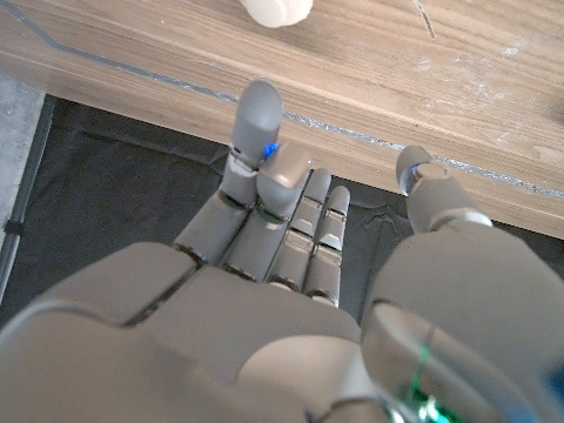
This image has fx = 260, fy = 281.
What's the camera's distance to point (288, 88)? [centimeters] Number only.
28.2

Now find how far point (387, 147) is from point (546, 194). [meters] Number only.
0.257

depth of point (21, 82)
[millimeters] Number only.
544

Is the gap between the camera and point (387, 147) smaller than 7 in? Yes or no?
No

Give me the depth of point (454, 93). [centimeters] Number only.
21.1

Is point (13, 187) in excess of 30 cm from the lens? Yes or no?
Yes

